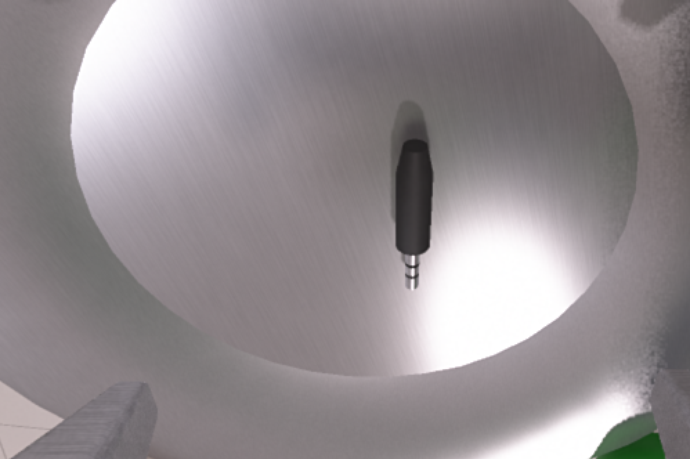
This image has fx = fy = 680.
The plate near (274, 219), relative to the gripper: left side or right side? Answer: From what I can see, left.
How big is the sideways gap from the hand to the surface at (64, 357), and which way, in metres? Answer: 0.093 metres left or so.
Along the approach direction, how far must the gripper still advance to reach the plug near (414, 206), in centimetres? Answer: It's 4.0 centimetres.
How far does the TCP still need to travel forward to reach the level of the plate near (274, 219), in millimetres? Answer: Roughly 50 millimetres ahead of the tips.
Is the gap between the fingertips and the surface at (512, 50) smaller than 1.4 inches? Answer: Nope
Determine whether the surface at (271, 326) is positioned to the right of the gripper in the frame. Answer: Nope
